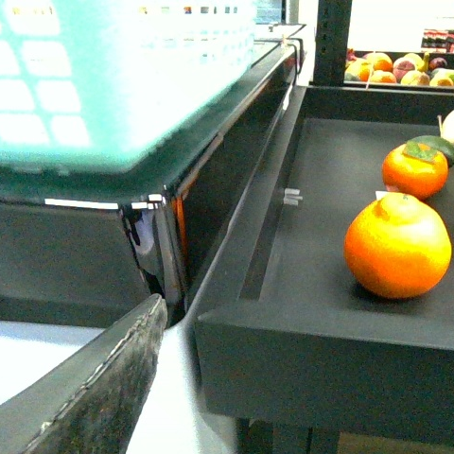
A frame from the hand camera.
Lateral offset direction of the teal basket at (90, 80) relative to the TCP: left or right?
left

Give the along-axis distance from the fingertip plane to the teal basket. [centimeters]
8.5 cm

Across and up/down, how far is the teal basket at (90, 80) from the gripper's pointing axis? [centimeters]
8.7 cm left, then 4.6 cm up

